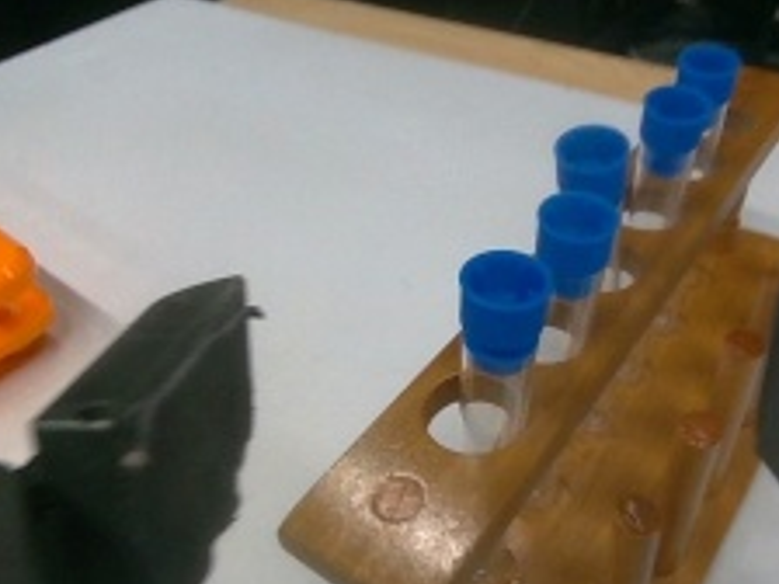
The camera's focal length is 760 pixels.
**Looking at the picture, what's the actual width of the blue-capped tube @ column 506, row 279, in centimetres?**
Maybe 1.3 cm.

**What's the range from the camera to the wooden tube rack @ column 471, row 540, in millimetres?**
Maybe 139 mm.

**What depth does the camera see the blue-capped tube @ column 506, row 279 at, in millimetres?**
Roughly 138 mm.

